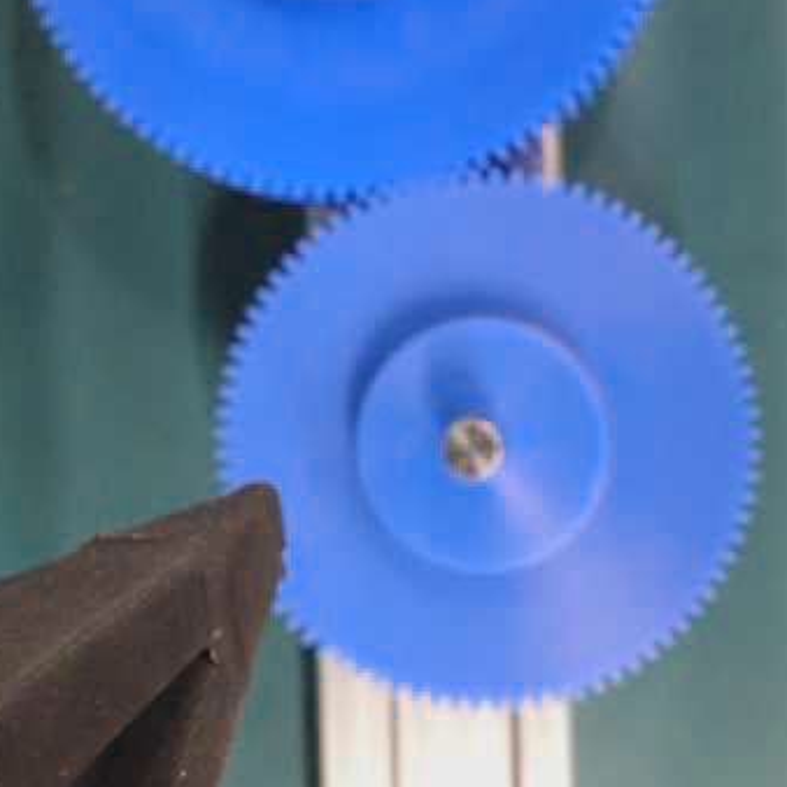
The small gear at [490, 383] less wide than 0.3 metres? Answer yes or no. yes
